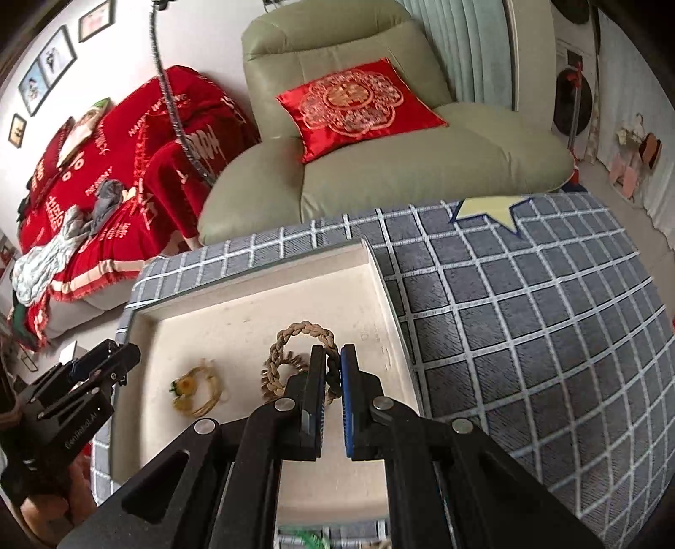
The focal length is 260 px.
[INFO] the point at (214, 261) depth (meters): 0.312
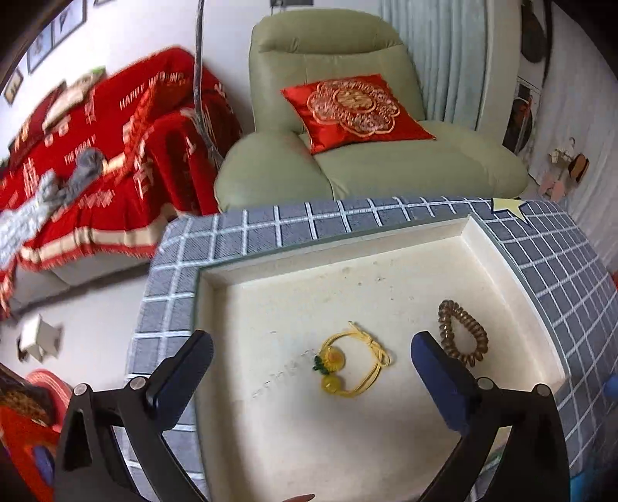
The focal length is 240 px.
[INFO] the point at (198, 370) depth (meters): 0.088
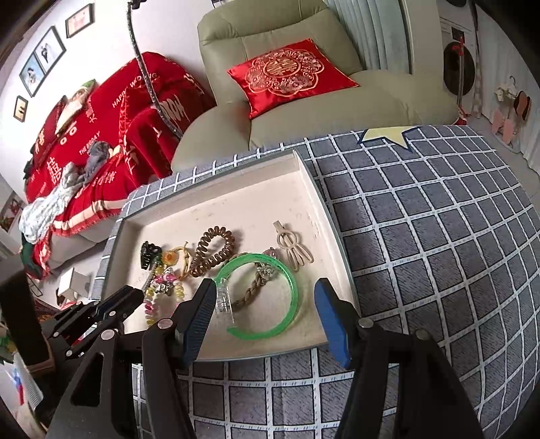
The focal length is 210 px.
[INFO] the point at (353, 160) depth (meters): 0.246
